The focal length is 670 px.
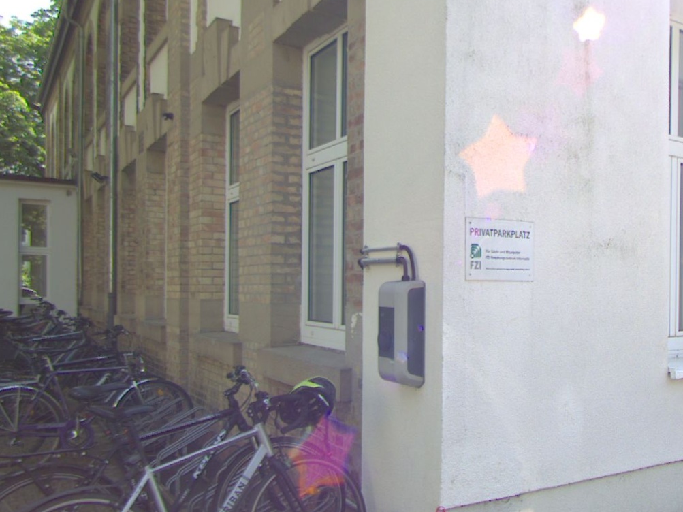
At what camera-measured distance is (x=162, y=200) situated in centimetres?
807

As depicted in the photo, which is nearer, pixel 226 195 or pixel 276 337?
pixel 276 337

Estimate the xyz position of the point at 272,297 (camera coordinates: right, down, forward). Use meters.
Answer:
(-0.53, 0.31, 5.39)

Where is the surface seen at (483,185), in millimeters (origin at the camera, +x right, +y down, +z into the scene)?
(666, -319, 3108)

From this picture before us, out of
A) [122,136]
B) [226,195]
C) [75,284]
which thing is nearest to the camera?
[226,195]

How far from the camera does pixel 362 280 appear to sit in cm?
359

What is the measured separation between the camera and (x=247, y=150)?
5667 millimetres

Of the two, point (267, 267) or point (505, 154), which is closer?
point (505, 154)

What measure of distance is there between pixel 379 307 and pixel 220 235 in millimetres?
4416

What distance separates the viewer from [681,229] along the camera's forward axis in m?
4.88

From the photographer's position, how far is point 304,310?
5.31 meters

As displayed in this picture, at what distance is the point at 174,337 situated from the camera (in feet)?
24.9

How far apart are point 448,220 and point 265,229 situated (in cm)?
257

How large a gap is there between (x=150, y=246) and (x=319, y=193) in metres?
5.00

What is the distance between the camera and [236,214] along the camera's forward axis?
5885mm

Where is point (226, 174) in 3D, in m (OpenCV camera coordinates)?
(-1.18, -0.81, 7.31)

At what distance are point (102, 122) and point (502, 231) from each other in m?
10.4

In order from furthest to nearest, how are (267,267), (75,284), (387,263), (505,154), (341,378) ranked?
(75,284) > (267,267) > (341,378) > (387,263) > (505,154)

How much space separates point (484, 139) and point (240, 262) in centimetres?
316

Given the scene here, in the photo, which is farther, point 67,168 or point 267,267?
point 67,168

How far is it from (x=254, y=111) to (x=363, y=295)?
246 cm

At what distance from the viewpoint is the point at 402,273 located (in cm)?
318

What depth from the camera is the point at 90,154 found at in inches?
534
